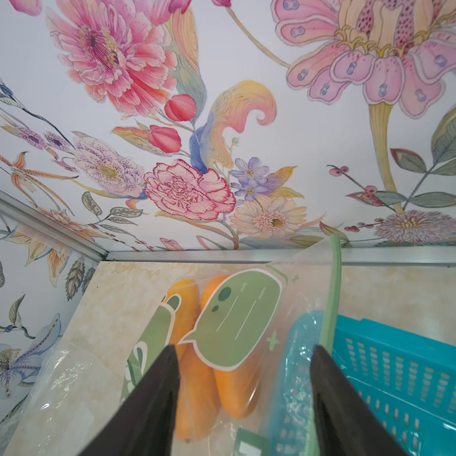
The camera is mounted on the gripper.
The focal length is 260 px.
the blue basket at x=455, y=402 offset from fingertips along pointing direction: 2.6 in
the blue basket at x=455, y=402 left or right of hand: Right
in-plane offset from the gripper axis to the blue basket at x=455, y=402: Right by 6.8 in / down by 5.3 in
